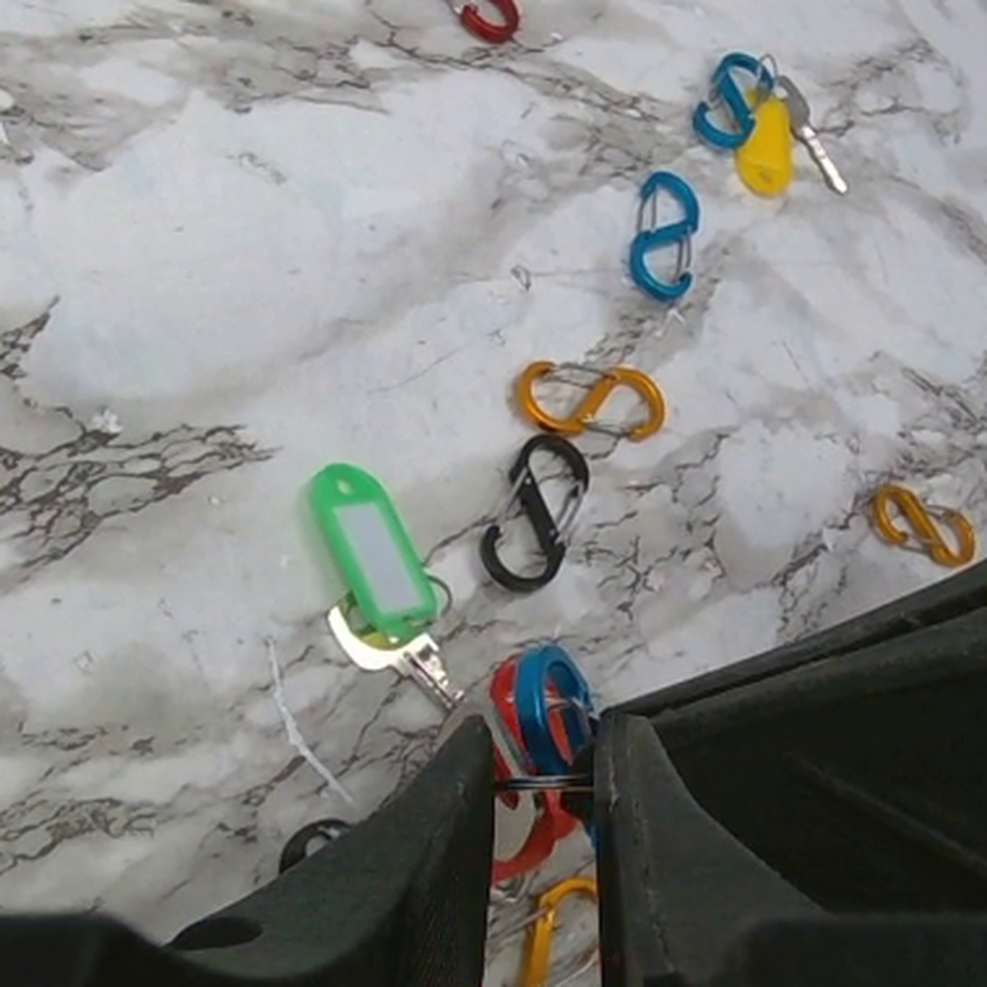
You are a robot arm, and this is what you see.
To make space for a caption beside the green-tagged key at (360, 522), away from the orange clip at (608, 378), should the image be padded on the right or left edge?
left
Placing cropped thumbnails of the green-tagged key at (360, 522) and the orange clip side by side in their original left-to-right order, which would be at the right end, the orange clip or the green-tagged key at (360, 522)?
the orange clip
